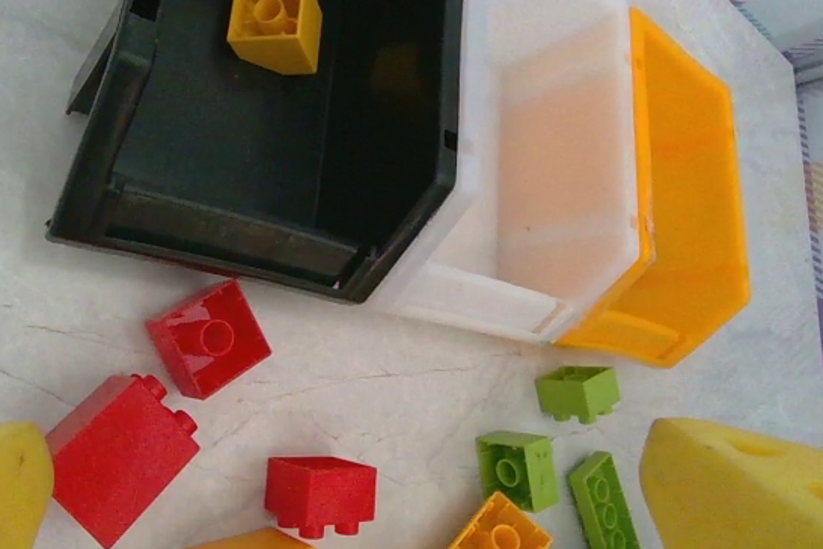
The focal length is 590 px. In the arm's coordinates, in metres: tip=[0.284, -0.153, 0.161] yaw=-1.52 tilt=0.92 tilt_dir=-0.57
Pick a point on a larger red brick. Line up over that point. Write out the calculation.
Larger red brick: pixel (122, 453)
Going straight down, the gripper lands at: (121, 419)
Offset right in the image ≈ 0.000 m
Offset up in the image ≈ -0.010 m
Image right, in the arm's axes = (cos(yaw), sin(yaw)) = (cos(-1.52), sin(-1.52)) = (0.051, -0.999)
Image up, in the arm's axes = (-sin(yaw), cos(yaw)) = (0.999, 0.051)
Move = offset right × image right + offset up × image up = 0.000 × (0.051, -0.999) + (-0.010) × (0.999, 0.051) = (-0.010, -0.001) m
Target = tip + move = (0.284, -0.153) + (-0.010, -0.001) = (0.274, -0.154) m
Distance to move = √((-0.010)² + (-0.001)²) = 0.010 m
Lined up before the move (within 0.02 m)? 0.010 < 0.02, so yes
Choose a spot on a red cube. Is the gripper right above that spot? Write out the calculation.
Red cube: pixel (210, 335)
Going straight down, the gripper lands at: (121, 419)
Offset right in the image ≈ 0.031 m
Offset up in the image ≈ 0.026 m
Image right, in the arm's axes = (cos(yaw), sin(yaw)) = (cos(-1.52), sin(-1.52)) = (0.051, -0.999)
Image up, in the arm's axes = (-sin(yaw), cos(yaw)) = (0.999, 0.051)
Move = offset right × image right + offset up × image up = 0.031 × (0.051, -0.999) + 0.026 × (0.999, 0.051) = (0.028, -0.030) m
Target = tip + move = (0.284, -0.153) + (0.028, -0.030) = (0.312, -0.183) m
Distance to move = √(0.028² + (-0.030)²) = 0.041 m
Lined up (within 0.02 m)? 0.041 ≥ 0.02, so no
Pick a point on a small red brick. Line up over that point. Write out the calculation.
Small red brick: pixel (318, 490)
Going straight down, the gripper lands at: (121, 419)
Offset right in the image ≈ 0.072 m
Offset up in the image ≈ -0.028 m
Image right, in the arm's axes = (cos(yaw), sin(yaw)) = (cos(-1.52), sin(-1.52)) = (0.051, -0.999)
Image up, in the arm's axes = (-sin(yaw), cos(yaw)) = (0.999, 0.051)
Move = offset right × image right + offset up × image up = 0.072 × (0.051, -0.999) + (-0.028) × (0.999, 0.051) = (-0.024, -0.073) m
Target = tip + move = (0.284, -0.153) + (-0.024, -0.073) = (0.260, -0.226) m
Distance to move = √((-0.024)² + (-0.073)²) = 0.077 m
Lined up before the move (within 0.02 m)? 0.077 ≥ 0.02, so no
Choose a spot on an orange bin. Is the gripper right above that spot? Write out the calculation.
Orange bin: pixel (688, 211)
Going straight down, the gripper lands at: (121, 419)
Offset right in the image ≈ 0.330 m
Offset up in the image ≈ 0.111 m
Image right, in the arm's axes = (cos(yaw), sin(yaw)) = (cos(-1.52), sin(-1.52)) = (0.051, -0.999)
Image up, in the arm's axes = (-sin(yaw), cos(yaw)) = (0.999, 0.051)
Move = offset right × image right + offset up × image up = 0.330 × (0.051, -0.999) + 0.111 × (0.999, 0.051) = (0.128, -0.324) m
Target = tip + move = (0.284, -0.153) + (0.128, -0.324) = (0.412, -0.477) m
Distance to move = √(0.128² + (-0.324)²) = 0.348 m
Lined up (within 0.02 m)? 0.348 ≥ 0.02, so no
